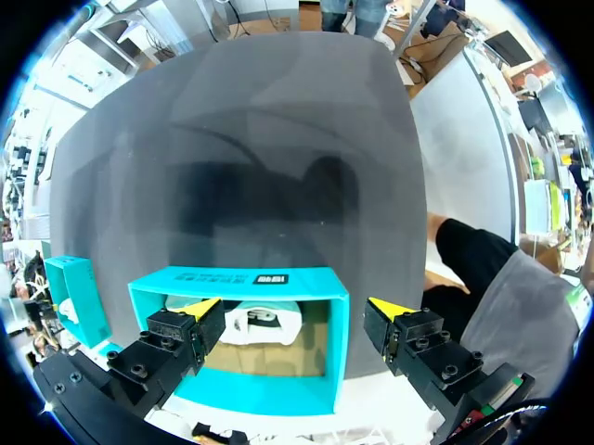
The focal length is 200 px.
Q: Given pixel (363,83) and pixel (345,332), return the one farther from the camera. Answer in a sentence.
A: That would be pixel (363,83).
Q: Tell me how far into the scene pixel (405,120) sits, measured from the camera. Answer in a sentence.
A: It's 36.6 centimeters away.
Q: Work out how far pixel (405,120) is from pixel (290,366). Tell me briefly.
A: ~65.2 centimeters
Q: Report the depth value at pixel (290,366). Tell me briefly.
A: Roughly 38.7 centimeters.
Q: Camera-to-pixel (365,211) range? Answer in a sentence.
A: The camera is 37.7 centimeters from pixel (365,211).
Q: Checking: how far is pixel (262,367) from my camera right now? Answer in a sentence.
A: Its depth is about 38.7 centimeters.
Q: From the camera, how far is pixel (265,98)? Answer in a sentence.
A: The camera is 36.5 centimeters from pixel (265,98).
